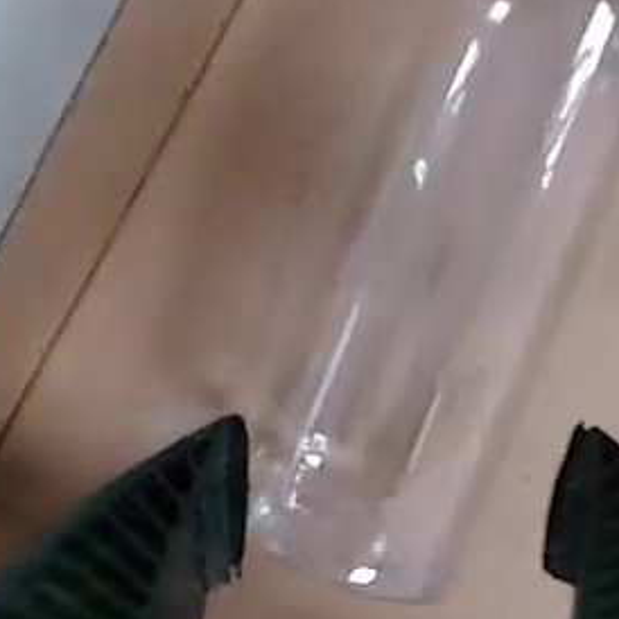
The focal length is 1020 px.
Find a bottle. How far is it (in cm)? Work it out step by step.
Pixel: (538, 41)
Edge pixels: (378, 143), (588, 232)
Apparent size = √((588 − 378)² + (232 − 143)²) = 228 px
Actual size ≈ 3.8 cm
Depth = focal length × actual size ÷ apparent size = 1020 × 3.8 ÷ 228 = 17.0 cm
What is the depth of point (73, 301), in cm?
16.8
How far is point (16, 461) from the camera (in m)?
0.172
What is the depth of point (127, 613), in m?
0.101
